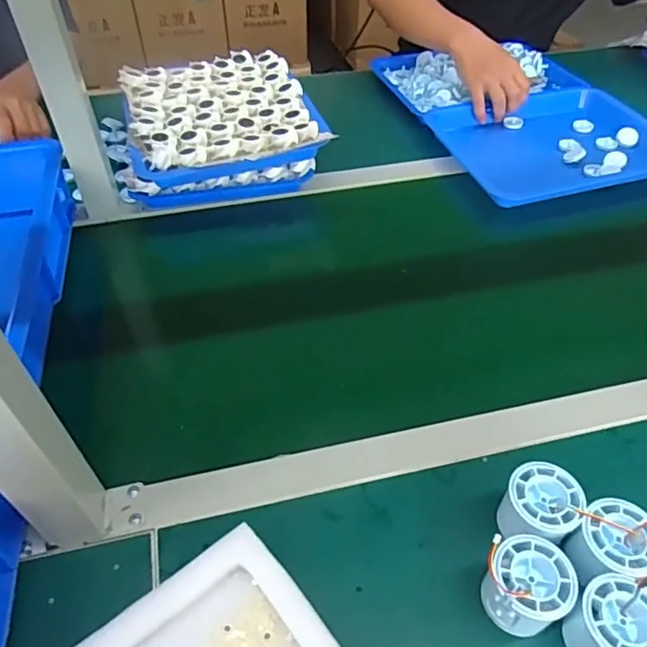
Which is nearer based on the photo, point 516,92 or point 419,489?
point 419,489

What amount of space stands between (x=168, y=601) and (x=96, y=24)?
2.024 m

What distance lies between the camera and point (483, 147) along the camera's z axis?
0.862 m

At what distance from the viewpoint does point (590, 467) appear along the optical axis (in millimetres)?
484

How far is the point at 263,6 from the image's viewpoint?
2045 mm

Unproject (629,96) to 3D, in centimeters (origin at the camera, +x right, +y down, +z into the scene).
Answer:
(57.5, -42.6, 103.5)

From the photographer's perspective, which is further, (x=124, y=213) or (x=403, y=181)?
(x=403, y=181)

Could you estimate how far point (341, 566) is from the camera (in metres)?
0.428

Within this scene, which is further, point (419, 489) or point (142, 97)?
point (142, 97)

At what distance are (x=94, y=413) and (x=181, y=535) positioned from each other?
0.260 metres

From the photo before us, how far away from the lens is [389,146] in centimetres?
82.8

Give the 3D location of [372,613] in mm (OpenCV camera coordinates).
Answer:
(36, 214, 405)

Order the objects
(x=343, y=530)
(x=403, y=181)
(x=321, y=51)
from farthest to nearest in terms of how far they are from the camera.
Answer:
(x=321, y=51) → (x=403, y=181) → (x=343, y=530)

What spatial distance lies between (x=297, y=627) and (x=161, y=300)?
1.722 ft

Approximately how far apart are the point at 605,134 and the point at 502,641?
2.502 feet

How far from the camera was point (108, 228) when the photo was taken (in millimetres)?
730

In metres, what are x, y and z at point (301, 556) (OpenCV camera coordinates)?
(-0.017, 0.182, 0.429)

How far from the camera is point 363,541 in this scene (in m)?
0.445

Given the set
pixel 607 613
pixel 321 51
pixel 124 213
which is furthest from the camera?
pixel 321 51

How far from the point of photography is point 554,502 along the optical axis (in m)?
0.424

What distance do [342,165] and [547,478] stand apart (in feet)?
1.702

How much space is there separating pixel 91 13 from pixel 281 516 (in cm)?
197.3

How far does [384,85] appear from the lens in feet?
3.175
